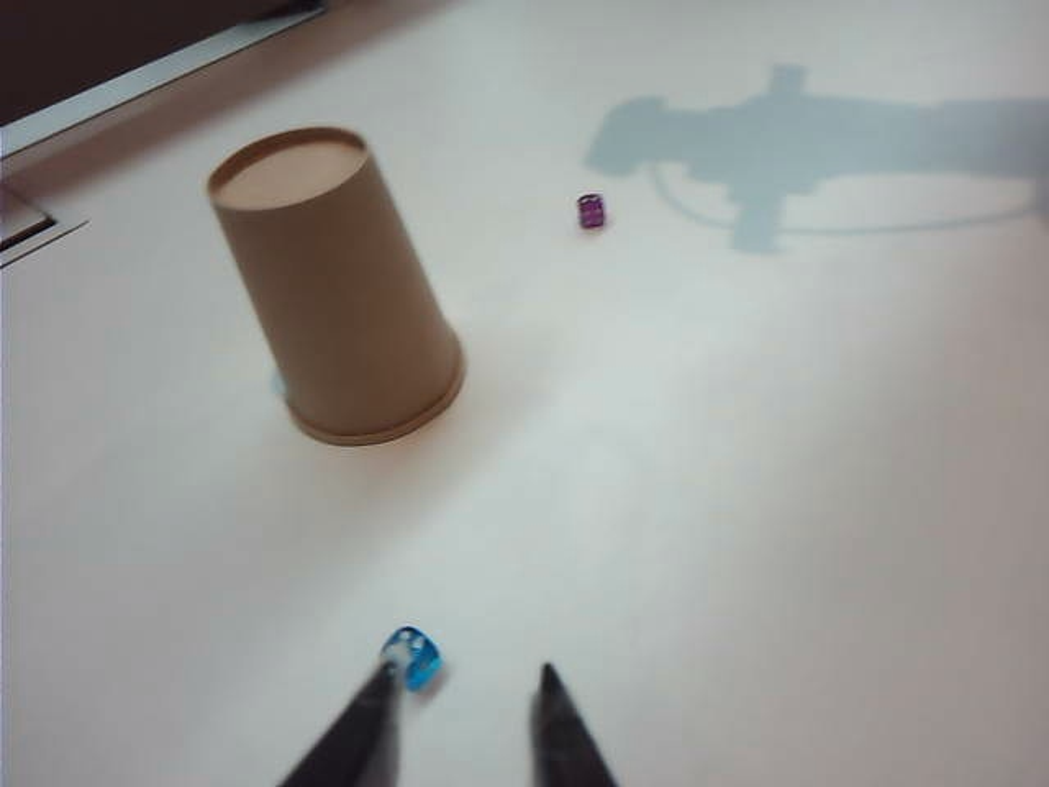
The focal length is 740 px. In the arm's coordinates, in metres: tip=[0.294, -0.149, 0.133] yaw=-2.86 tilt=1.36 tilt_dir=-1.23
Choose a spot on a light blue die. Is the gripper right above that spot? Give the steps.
Light blue die: pixel (412, 658)
Where the gripper would land: below the picture
Error right in the picture ≈ -0.046 m
Error up in the picture ≈ 0.057 m
Picture right, in the arm's axes = (cos(yaw), sin(yaw)) = (cos(-2.86), sin(-2.86)) = (-0.961, -0.278)
Picture up, in the arm's axes = (-sin(yaw), cos(yaw)) = (0.278, -0.961)
Move = error right * picture right + error up * picture up = -0.046 * (-0.961, -0.278) + 0.057 * (0.278, -0.961) = (0.060, -0.042) m
New position = tip + move = (0.294, -0.149) + (0.060, -0.042) = (0.354, -0.191) m
Distance to move = sqrt(0.060^2 + (-0.042)^2) = 0.073 m
Lined up (within 0.02 m)? 0.073 >= 0.02, so no
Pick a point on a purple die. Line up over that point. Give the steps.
Purple die: pixel (592, 212)
Where the gripper would land: below the picture
Error right in the picture ≈ 0.012 m
Error up in the picture ≈ 0.273 m
Picture right, in the arm's axes = (cos(yaw), sin(yaw)) = (cos(-2.86), sin(-2.86)) = (-0.961, -0.278)
Picture up, in the arm's axes = (-sin(yaw), cos(yaw)) = (0.278, -0.961)
Move = error right * picture right + error up * picture up = 0.012 * (-0.961, -0.278) + 0.273 * (0.278, -0.961) = (0.064, -0.266) m
New position = tip + move = (0.294, -0.149) + (0.064, -0.266) = (0.358, -0.415) m
Distance to move = sqrt(0.064^2 + (-0.266)^2) = 0.274 m
Lined up already (within 0.02 m)? 0.274 >= 0.02, so no
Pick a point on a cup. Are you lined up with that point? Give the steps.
Cup: pixel (336, 294)
Where the gripper would land: below the picture
Error right in the picture ≈ -0.066 m
Error up in the picture ≈ 0.151 m
Picture right, in the arm's axes = (cos(yaw), sin(yaw)) = (cos(-2.86), sin(-2.86)) = (-0.961, -0.278)
Picture up, in the arm's axes = (-sin(yaw), cos(yaw)) = (0.278, -0.961)
Move = error right * picture right + error up * picture up = -0.066 * (-0.961, -0.278) + 0.151 * (0.278, -0.961) = (0.105, -0.127) m
New position = tip + move = (0.294, -0.149) + (0.105, -0.127) = (0.399, -0.276) m
Distance to move = sqrt(0.105^2 + (-0.127)^2) = 0.165 m
Lined up (within 0.02 m)? 0.165 >= 0.02, so no
